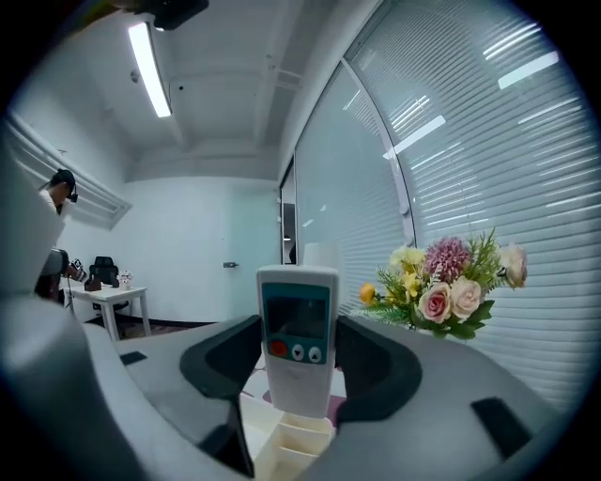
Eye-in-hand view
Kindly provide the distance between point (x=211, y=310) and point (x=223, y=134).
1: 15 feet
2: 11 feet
2: 11 feet
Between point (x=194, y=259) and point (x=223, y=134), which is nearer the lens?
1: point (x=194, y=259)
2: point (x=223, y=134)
1: point (x=194, y=259)
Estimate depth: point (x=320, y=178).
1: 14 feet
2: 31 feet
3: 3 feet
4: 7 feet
3: 3 feet
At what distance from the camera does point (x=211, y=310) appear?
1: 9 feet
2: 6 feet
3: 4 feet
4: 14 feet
2: 6 feet
